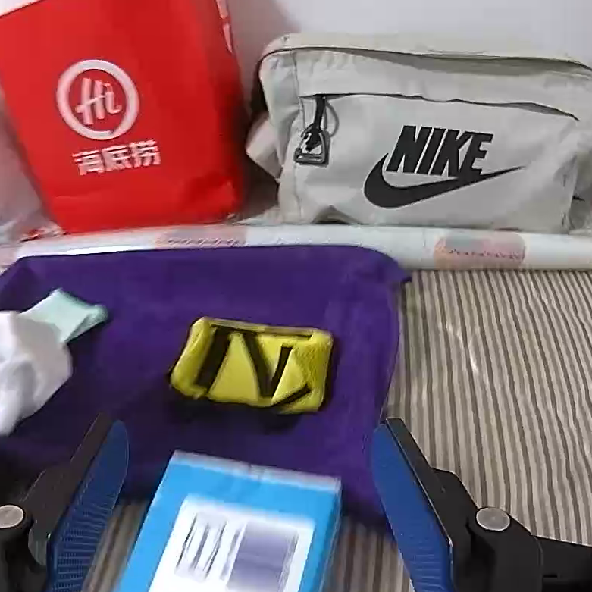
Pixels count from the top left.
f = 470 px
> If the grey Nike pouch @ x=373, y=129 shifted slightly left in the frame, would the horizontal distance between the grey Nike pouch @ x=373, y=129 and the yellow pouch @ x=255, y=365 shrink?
yes
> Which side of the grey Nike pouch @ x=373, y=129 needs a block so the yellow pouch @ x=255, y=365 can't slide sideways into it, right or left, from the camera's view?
left
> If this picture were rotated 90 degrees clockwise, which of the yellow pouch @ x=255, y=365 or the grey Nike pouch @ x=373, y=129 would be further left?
the yellow pouch
